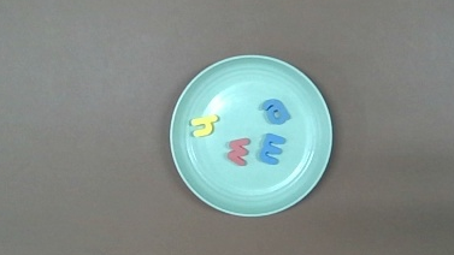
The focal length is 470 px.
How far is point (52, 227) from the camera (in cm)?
62.0
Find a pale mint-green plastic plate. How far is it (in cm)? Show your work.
Pixel: (233, 89)
Opposite edges: (170, 135), (331, 135)
Span in pixels = 331 - 170 = 161 px
Physical span: about 20.0 cm
Depth = focal length * physical span / span in pixels = 470 * 20.0 / 161 = 58.4 cm
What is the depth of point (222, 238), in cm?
61.7
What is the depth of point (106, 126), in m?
0.61
